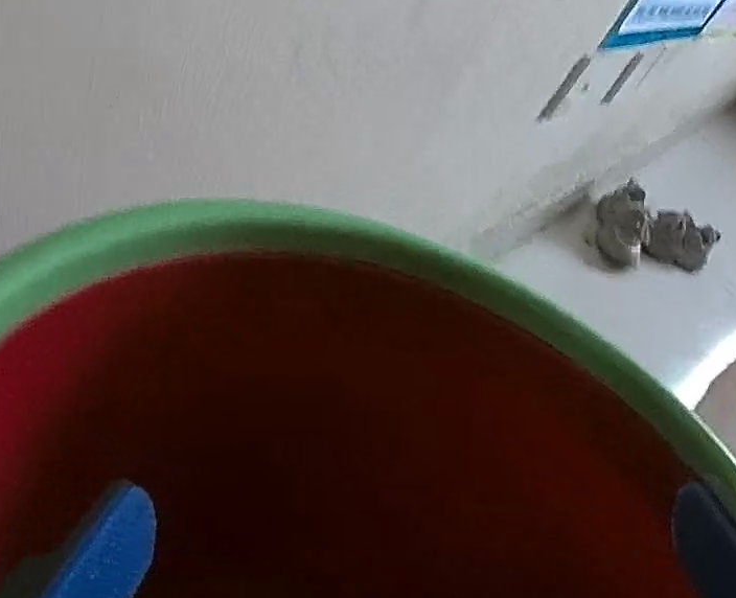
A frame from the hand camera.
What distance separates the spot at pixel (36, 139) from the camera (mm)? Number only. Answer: 214
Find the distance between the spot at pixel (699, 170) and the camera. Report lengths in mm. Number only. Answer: 1439
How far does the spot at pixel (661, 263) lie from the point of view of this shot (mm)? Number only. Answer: 1106
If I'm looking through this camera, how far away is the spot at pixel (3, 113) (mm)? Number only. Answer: 194
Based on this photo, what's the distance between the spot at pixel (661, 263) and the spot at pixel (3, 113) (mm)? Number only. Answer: 1134
